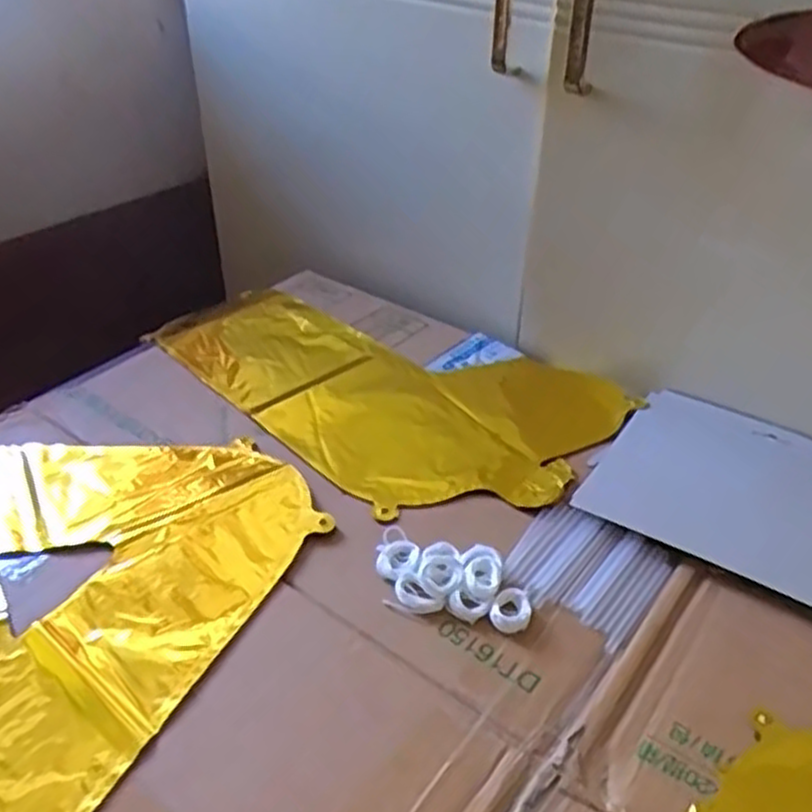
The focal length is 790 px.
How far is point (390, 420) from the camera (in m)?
0.645
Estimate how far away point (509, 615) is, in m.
0.453
